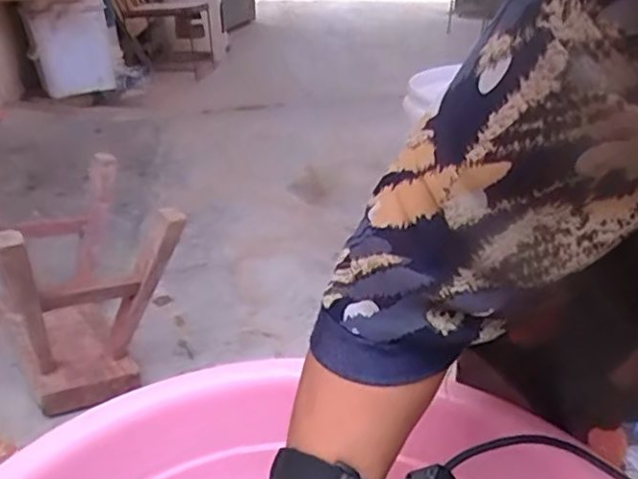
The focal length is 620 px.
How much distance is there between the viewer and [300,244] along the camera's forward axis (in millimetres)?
1160

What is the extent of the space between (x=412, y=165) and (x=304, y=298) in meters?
0.697

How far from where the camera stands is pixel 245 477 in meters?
0.543

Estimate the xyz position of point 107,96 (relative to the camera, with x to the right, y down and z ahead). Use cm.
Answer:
(-69.5, -46.9, 203.7)

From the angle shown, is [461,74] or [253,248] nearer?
[461,74]

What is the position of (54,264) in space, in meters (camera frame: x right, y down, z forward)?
(-0.436, 0.041, 1.017)

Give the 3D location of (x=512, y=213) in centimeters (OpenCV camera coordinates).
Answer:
(9.2, -1.3, 29.9)

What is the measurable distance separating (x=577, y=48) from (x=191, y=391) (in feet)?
1.291

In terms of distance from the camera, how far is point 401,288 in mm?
318

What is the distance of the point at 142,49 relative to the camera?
2.641m

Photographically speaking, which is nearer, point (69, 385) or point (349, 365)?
point (349, 365)

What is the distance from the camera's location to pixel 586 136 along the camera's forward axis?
26.3cm

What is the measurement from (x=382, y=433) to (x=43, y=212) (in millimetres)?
1104

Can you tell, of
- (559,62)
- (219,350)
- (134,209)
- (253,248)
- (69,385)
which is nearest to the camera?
(559,62)

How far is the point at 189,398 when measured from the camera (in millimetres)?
514

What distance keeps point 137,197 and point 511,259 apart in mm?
1158

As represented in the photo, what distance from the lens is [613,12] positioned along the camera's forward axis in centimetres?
24.1

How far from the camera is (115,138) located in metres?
1.670

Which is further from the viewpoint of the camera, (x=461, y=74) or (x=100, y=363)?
(x=100, y=363)

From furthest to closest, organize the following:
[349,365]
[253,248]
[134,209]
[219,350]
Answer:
[134,209], [253,248], [219,350], [349,365]

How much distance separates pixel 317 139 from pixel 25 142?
780 mm

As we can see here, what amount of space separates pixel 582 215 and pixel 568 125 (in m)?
0.047

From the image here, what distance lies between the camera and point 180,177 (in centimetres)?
151.0
